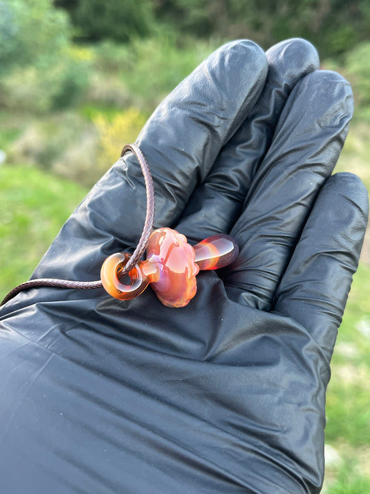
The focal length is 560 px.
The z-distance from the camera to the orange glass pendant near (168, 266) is 17.5 cm.
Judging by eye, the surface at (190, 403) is 17.2 cm from the camera.
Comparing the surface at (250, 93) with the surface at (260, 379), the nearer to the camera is the surface at (260, 379).
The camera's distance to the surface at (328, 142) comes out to 19.7 cm.
